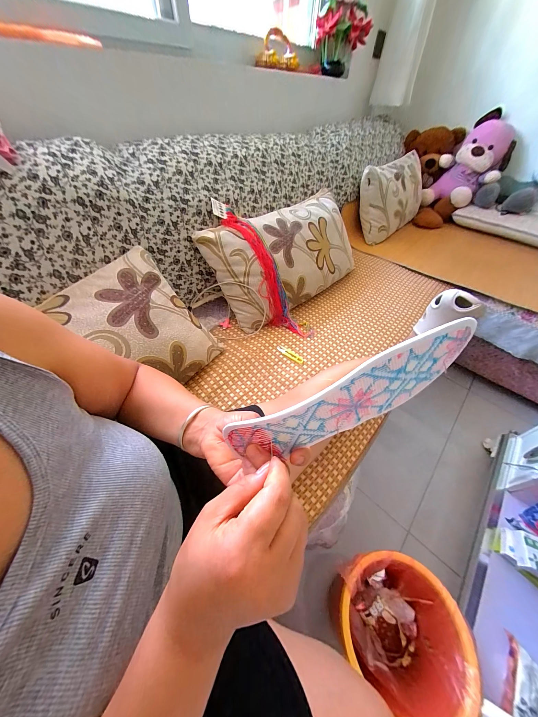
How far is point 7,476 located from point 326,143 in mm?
1547

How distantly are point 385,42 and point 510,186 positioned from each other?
111.0 cm

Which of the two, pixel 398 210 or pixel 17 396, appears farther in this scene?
pixel 398 210

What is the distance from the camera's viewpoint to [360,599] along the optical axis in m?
0.525

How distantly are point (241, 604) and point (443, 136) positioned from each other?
2355mm

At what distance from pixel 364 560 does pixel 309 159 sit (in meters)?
1.439

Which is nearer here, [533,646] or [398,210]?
[533,646]

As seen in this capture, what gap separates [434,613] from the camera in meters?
0.529

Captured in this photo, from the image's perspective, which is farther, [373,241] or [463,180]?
[463,180]

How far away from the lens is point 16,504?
0.160 meters

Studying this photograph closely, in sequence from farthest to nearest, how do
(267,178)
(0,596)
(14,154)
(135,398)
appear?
(267,178) → (14,154) → (135,398) → (0,596)

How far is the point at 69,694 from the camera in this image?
6.15 inches

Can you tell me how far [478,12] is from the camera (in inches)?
47.76

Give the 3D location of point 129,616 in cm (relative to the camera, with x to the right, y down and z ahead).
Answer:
(-11.8, 21.9, 19.7)

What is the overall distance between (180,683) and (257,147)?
4.097 feet

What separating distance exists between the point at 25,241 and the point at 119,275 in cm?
18.0

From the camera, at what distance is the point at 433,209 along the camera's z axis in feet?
4.970

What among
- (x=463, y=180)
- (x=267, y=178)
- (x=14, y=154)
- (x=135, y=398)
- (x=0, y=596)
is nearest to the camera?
(x=0, y=596)

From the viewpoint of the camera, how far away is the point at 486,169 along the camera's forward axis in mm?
1394

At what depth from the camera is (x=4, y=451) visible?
0.163 m

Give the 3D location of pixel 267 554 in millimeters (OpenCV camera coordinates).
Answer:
(-1, 120, 142)

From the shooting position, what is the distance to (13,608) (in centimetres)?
14.8

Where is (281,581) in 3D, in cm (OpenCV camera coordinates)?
(0.8, 14.2, 14.7)
